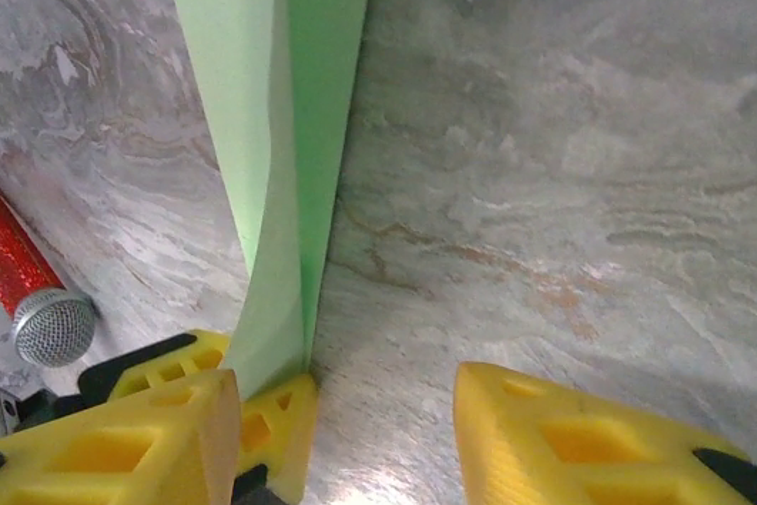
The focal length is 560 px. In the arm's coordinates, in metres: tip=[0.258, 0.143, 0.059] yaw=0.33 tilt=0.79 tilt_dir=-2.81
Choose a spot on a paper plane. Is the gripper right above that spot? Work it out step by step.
Paper plane: at (288, 53)
Going straight down, the gripper lands at: (496, 275)
Error right in the picture ≈ -0.057 m
Error up in the picture ≈ 0.043 m
Picture right, in the arm's axes = (cos(yaw), sin(yaw)) = (cos(0.33), sin(0.33)) = (0.946, 0.324)
Picture up, in the arm's axes = (-sin(yaw), cos(yaw)) = (-0.324, 0.946)
Move = error right * picture right + error up * picture up = -0.057 * (0.946, 0.324) + 0.043 * (-0.324, 0.946) = (-0.068, 0.022) m
Target = tip + move = (0.258, 0.143) + (-0.068, 0.022) = (0.190, 0.165) m
Distance to move = sqrt((-0.068)^2 + 0.022^2) = 0.071 m
Lined up (within 0.02 m)? 0.071 >= 0.02, so no
